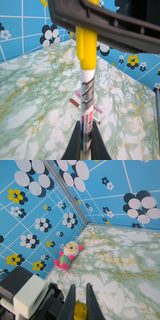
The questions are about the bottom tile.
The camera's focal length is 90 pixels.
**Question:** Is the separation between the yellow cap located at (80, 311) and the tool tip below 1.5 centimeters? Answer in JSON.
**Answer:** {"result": false}

